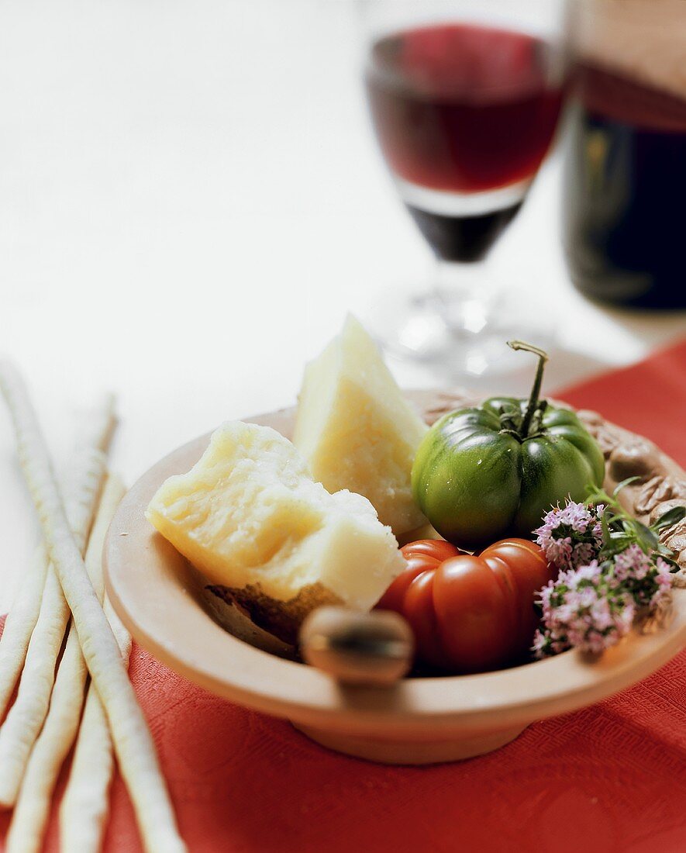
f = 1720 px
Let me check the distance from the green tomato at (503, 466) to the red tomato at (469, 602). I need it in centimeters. 6.1
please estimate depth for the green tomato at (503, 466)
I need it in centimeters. 58.7
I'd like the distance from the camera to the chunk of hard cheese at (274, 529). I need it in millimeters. 546
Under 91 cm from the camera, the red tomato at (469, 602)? Yes
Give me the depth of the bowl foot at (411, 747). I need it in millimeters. 544
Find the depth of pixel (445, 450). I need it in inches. 23.4
